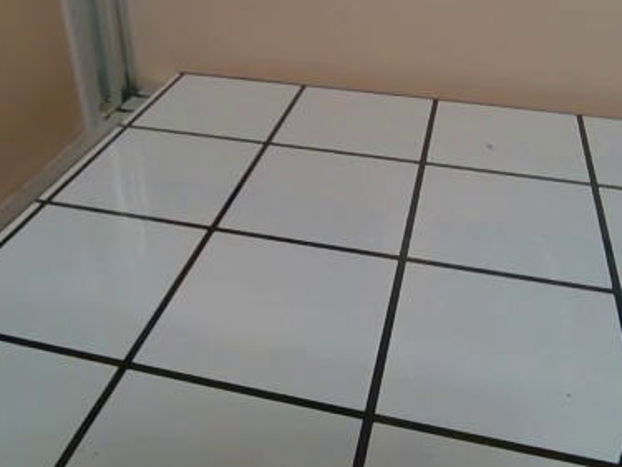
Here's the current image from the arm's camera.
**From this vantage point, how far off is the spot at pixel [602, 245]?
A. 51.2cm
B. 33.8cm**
B.

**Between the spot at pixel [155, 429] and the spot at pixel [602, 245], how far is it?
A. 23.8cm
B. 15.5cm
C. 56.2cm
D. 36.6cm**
A.

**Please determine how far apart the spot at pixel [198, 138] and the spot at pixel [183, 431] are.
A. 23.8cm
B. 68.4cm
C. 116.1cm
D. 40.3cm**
A.

